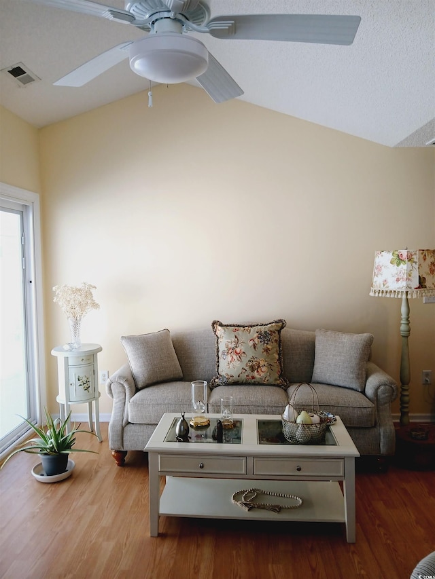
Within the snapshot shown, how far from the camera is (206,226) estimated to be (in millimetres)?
4078

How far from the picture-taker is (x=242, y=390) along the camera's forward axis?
3.44 m

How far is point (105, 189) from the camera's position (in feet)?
13.5

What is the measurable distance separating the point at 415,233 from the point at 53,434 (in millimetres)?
3188

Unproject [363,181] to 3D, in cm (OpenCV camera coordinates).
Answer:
(122, -90, 396)

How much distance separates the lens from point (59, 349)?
3.67 metres

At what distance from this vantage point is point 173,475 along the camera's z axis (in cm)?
253

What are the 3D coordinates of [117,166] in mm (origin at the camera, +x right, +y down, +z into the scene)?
(-863, -1059, 4090)

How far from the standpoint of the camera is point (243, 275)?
4.09 metres

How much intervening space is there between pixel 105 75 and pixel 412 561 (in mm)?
3596

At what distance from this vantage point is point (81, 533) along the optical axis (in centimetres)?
252

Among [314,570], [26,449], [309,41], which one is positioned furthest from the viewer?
[26,449]

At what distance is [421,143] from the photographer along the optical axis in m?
3.58

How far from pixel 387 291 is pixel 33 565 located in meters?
2.71

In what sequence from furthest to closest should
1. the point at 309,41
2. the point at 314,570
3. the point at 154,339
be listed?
the point at 154,339 > the point at 314,570 > the point at 309,41

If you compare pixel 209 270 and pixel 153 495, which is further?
pixel 209 270

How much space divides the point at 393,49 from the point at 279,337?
2.09 meters

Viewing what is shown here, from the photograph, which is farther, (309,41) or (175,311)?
(175,311)

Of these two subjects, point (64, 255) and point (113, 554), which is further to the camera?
point (64, 255)

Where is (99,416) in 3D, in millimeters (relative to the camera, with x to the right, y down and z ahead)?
(-1038, 1119, 4184)

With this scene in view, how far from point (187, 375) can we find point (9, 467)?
1.44 meters

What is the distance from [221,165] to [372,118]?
49.8 inches

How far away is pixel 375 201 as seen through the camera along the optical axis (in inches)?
156
